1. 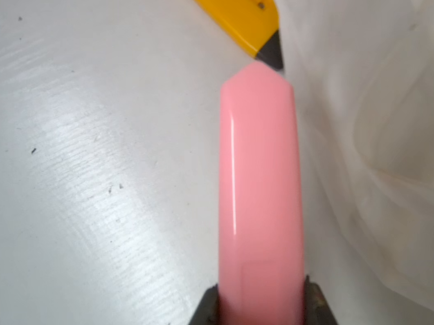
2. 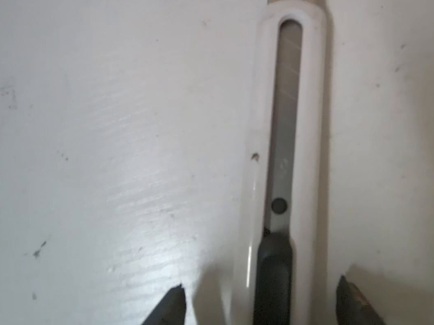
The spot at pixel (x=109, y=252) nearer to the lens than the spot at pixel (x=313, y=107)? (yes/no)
no
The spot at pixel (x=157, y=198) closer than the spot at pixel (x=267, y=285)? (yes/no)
no
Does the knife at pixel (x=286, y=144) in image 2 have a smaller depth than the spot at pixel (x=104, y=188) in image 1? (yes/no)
yes
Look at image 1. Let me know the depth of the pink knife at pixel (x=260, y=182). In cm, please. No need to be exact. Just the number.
9
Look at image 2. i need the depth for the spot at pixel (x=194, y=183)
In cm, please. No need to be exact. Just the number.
11
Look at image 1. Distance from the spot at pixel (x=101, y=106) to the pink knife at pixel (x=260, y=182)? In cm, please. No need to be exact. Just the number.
14
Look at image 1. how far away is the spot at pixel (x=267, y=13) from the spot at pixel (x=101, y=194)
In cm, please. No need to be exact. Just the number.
15
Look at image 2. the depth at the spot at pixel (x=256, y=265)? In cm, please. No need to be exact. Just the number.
9
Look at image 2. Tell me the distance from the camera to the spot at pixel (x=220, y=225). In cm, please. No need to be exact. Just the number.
11
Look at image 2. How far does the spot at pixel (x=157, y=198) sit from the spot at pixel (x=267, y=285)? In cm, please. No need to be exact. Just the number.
5
